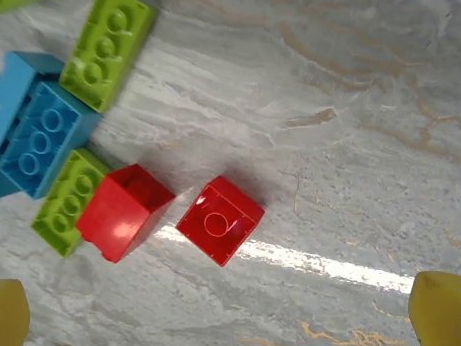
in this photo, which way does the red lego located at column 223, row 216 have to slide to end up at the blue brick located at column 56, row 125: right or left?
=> left
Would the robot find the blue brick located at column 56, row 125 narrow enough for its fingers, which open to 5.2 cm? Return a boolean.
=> true
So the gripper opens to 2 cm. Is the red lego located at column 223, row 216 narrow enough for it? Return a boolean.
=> false
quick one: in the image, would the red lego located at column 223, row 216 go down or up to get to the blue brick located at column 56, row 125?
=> up
